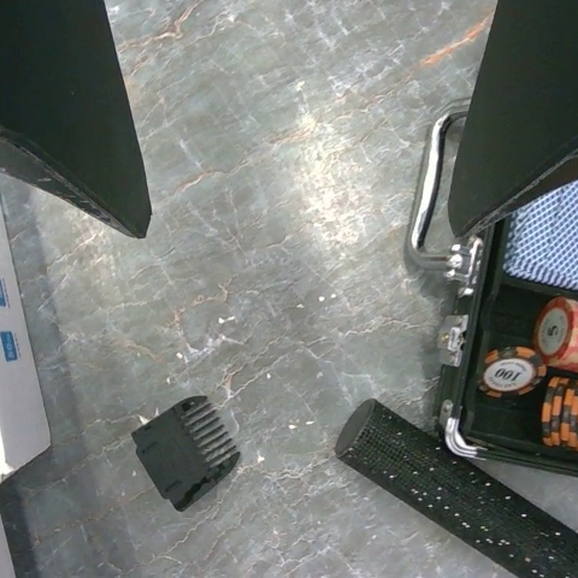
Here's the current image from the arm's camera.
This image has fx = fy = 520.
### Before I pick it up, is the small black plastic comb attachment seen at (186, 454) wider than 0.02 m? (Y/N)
Y.

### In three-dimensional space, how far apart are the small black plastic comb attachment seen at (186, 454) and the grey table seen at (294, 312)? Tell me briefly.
Just about 0.101 m.

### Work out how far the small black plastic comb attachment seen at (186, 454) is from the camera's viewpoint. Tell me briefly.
Depth: 0.292 m.

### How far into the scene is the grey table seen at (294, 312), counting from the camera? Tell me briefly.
It's 0.311 m away.

